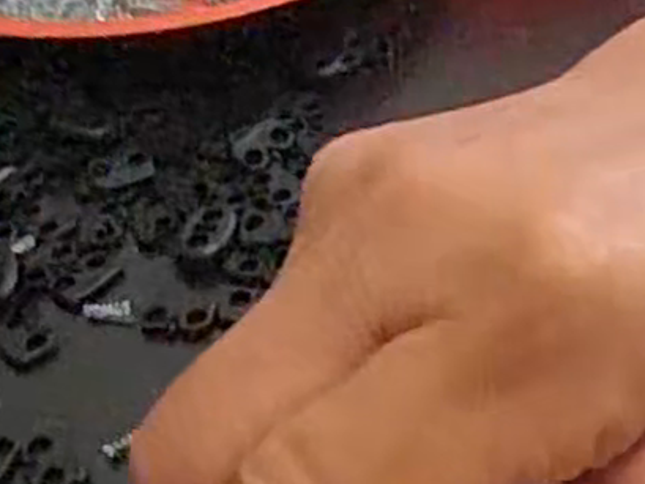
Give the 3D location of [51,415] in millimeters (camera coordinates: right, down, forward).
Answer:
(-61, 39, 265)

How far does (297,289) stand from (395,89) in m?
0.216

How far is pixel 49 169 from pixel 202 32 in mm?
60

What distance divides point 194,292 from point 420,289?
0.511 ft

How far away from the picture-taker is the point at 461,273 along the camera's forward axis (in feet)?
0.453

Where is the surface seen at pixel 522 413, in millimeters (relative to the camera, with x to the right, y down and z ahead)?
(23, 20, 131)

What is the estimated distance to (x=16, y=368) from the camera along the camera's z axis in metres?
0.279

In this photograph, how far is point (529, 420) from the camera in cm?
13.1

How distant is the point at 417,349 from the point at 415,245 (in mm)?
14

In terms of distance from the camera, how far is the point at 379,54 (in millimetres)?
359

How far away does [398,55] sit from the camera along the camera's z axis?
0.360 metres

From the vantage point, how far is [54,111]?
1.116ft

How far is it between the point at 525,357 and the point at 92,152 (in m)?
0.226

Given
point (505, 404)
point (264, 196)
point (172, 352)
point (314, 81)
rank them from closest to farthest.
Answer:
1. point (505, 404)
2. point (172, 352)
3. point (264, 196)
4. point (314, 81)

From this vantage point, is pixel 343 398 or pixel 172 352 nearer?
pixel 343 398

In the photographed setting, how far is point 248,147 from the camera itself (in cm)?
32.8

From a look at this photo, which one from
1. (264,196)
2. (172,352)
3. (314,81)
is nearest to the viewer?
(172,352)

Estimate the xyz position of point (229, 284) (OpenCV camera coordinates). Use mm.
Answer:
(-23, 11, 292)

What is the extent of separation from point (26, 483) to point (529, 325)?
15.4 centimetres

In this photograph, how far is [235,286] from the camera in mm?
291

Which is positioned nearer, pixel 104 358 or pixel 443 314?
pixel 443 314

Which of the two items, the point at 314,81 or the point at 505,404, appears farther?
the point at 314,81

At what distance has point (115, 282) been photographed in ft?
0.979
